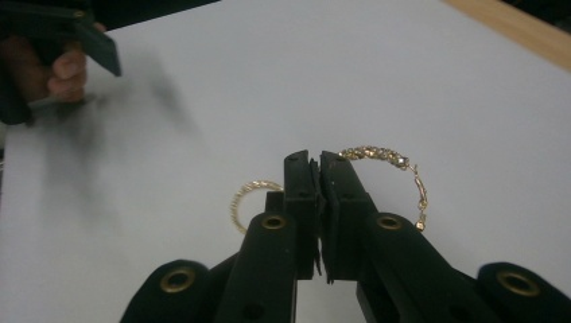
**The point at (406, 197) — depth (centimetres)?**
21.6 cm

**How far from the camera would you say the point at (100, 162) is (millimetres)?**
249 mm

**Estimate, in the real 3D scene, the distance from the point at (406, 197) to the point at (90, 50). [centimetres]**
25.0 cm

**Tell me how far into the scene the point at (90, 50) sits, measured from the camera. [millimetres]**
206 mm

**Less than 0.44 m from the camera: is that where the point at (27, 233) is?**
yes

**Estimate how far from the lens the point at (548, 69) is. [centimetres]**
28.6 cm

